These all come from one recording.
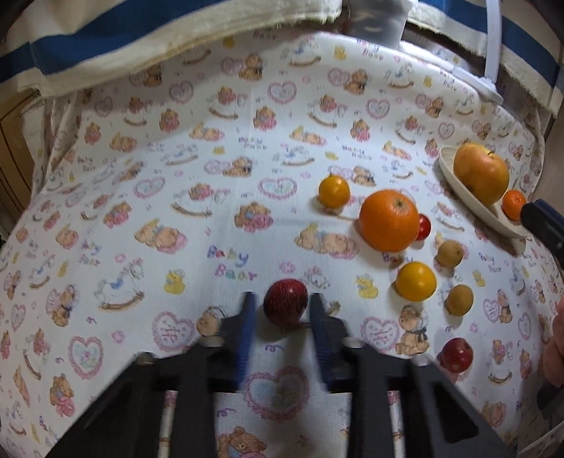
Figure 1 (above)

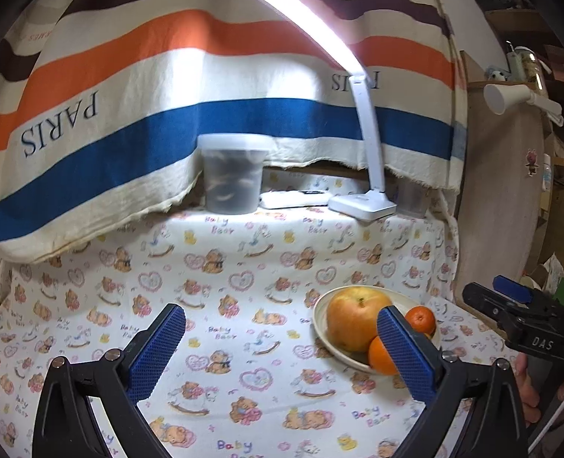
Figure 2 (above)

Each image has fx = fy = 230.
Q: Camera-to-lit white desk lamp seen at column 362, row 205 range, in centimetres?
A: Approx. 33.8 centimeters
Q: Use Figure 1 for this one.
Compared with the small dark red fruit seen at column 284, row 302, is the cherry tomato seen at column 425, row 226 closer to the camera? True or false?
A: False
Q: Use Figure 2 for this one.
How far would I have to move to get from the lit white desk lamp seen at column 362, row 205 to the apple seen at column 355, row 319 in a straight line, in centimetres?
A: Approx. 18.1 centimeters
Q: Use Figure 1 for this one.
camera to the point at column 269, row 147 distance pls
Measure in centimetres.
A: Approx. 26.0 centimeters
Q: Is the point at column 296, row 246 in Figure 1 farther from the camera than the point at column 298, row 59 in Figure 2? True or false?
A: False
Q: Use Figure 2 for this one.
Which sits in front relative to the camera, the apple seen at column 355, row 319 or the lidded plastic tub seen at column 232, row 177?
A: The apple
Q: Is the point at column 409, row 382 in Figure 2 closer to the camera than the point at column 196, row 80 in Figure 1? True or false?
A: True
